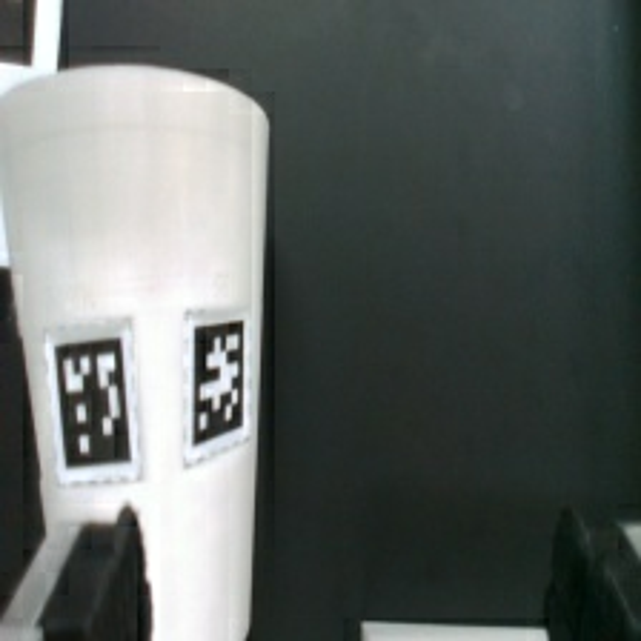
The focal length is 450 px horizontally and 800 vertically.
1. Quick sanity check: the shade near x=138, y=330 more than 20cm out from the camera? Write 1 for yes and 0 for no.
0
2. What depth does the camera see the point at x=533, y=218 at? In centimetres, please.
~22cm.
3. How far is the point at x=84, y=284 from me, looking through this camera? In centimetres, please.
~12cm.
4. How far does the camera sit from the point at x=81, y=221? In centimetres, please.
~12cm.
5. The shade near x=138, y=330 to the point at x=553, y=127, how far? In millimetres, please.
~198mm.
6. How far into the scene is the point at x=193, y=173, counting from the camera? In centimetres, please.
~13cm.
